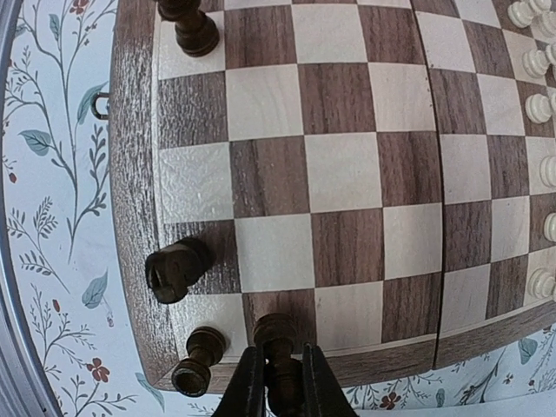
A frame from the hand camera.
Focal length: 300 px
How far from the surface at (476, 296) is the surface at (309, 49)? around 13.7 cm
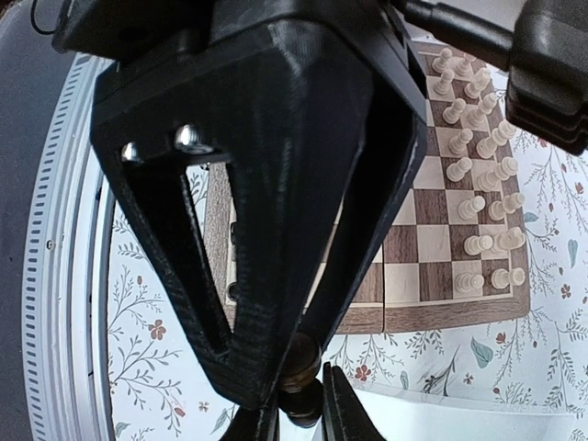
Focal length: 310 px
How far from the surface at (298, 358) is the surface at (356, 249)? around 3.3 cm
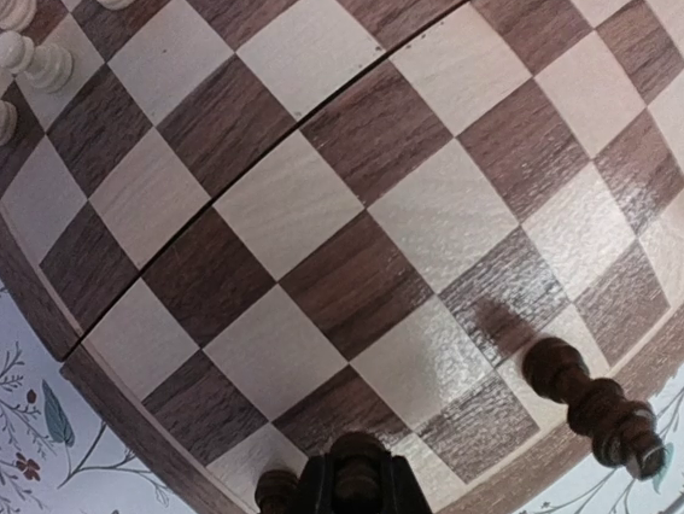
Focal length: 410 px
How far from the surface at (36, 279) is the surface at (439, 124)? around 13.4 cm
